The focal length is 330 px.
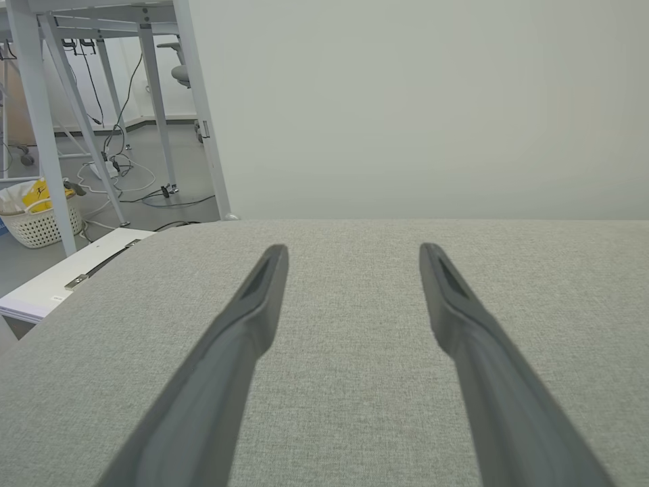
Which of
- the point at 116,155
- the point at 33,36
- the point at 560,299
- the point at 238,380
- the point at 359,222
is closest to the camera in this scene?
the point at 238,380

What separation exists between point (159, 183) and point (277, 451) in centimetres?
183.6

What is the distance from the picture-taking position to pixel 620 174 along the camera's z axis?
23.23 inches

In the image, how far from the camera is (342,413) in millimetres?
226

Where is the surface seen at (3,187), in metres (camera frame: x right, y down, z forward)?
(-1.331, -0.230, 1.367)

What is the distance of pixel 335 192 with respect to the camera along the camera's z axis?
0.71 metres

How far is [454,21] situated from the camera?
509mm

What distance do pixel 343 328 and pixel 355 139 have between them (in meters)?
0.46

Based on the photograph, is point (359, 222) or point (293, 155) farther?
point (293, 155)

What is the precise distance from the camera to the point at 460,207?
2.232ft

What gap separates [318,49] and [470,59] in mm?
262

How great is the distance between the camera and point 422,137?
2.025 ft

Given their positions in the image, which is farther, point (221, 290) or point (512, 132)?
point (512, 132)

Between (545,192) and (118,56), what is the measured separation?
10.427ft

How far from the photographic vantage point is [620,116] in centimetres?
53.7

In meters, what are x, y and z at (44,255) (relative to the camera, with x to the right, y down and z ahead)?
(-1.041, 0.044, 1.247)

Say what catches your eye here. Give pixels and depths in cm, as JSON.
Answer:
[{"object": "basket", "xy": [32, 219], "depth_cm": 123.8}]

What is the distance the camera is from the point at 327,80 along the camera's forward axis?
59.2 cm
